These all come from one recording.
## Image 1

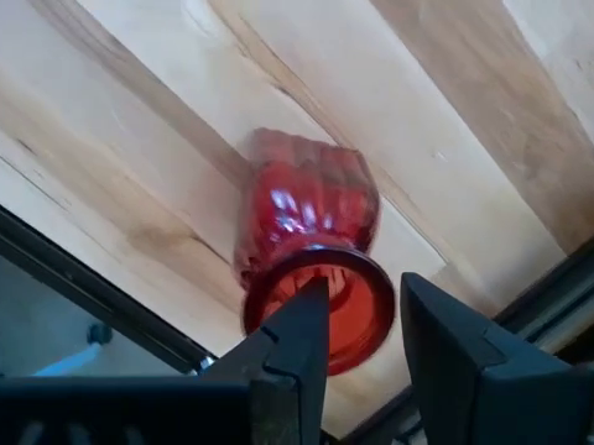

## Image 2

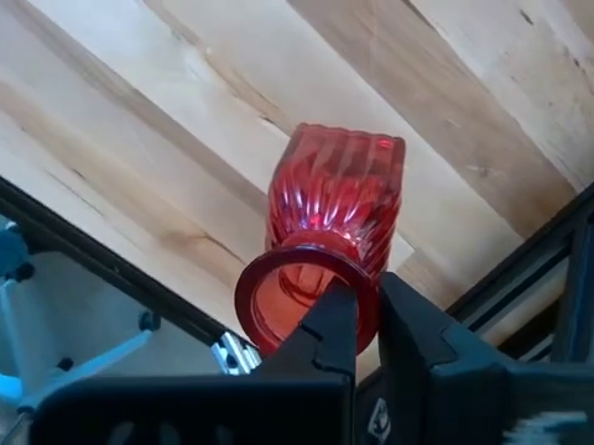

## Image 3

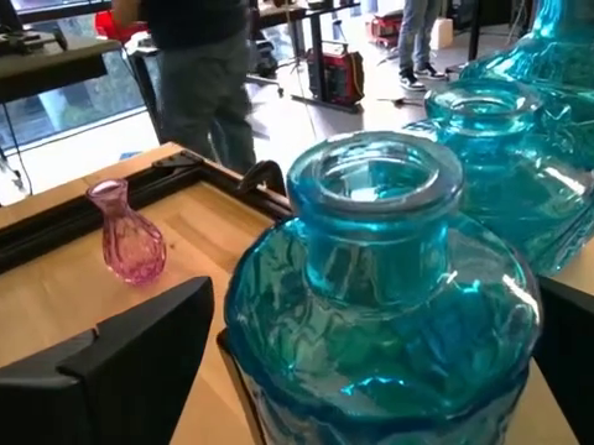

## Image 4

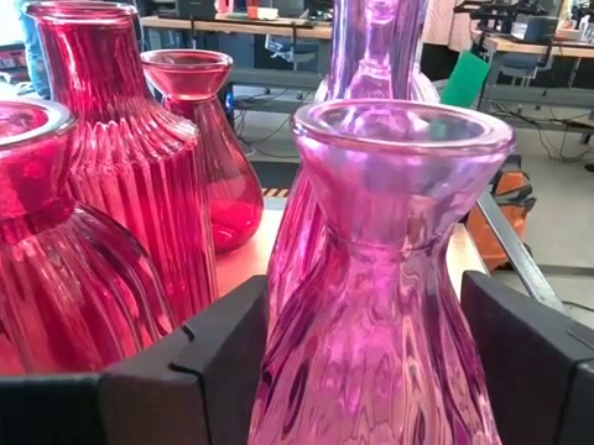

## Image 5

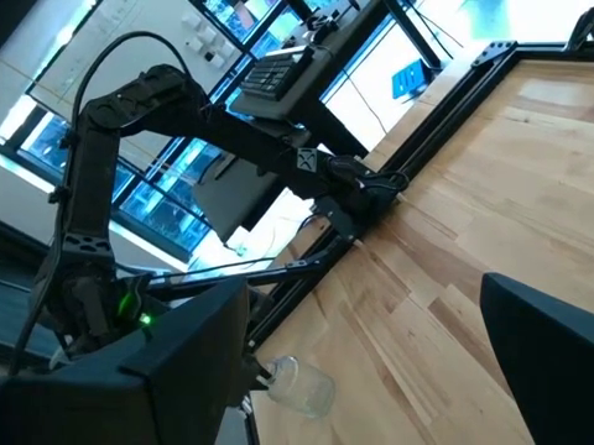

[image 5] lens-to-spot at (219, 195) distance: 123.5 cm
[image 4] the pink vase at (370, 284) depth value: 8.5 cm
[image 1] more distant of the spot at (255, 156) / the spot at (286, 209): the spot at (255, 156)
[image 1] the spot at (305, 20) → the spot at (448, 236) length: 12.9 cm
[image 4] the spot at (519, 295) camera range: 8.5 cm
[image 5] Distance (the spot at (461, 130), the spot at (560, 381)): 66.1 cm
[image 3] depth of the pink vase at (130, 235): 41.7 cm
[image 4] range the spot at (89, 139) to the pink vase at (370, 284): 10.4 cm
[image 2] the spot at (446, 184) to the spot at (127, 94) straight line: 19.2 cm
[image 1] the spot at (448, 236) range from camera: 21.1 cm
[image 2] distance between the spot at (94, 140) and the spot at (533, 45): 25.2 cm
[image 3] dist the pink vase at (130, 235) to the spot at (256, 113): 309.5 cm
